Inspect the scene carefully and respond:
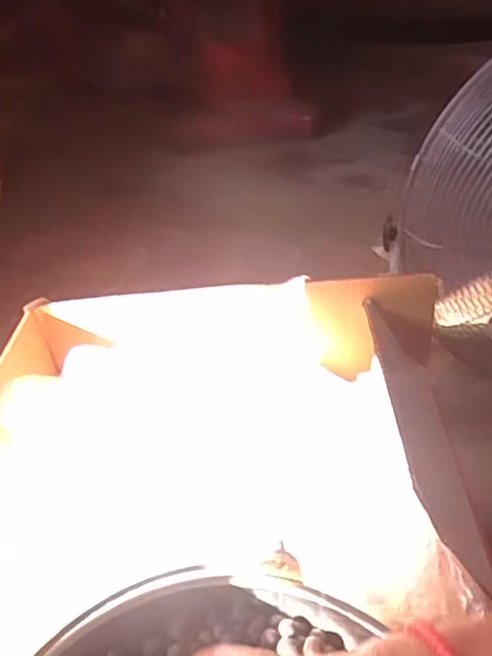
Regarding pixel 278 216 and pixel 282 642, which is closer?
pixel 282 642

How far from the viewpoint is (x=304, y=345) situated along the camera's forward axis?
0.707m

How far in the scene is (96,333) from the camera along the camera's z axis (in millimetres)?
726

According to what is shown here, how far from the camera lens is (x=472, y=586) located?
489 mm

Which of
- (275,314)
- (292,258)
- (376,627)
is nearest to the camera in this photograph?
(376,627)

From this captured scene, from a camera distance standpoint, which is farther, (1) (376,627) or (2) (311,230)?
(2) (311,230)

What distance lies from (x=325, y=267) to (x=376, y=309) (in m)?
0.919

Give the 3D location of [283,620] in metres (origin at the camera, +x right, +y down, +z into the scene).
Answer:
(0.027, 0.212, 0.454)

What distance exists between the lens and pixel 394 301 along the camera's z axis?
70.8cm

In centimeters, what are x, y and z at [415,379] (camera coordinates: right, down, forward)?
(19.6, 6.0, 74.2)

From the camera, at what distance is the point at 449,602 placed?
19.36 inches

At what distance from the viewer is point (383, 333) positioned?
72.9 cm

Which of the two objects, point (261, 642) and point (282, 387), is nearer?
point (261, 642)

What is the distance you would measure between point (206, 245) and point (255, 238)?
0.414 ft

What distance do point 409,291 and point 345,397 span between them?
0.135m

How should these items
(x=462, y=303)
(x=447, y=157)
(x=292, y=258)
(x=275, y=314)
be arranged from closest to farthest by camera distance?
1. (x=275, y=314)
2. (x=447, y=157)
3. (x=462, y=303)
4. (x=292, y=258)

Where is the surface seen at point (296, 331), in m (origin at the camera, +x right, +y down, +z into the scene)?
(0.055, 0.004, 0.705)

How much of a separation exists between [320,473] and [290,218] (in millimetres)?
1023

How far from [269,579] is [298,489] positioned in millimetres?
283

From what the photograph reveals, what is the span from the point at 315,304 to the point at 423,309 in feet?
0.404

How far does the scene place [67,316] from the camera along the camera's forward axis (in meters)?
0.714

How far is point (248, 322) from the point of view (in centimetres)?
71.3

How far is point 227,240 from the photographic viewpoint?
1607 mm
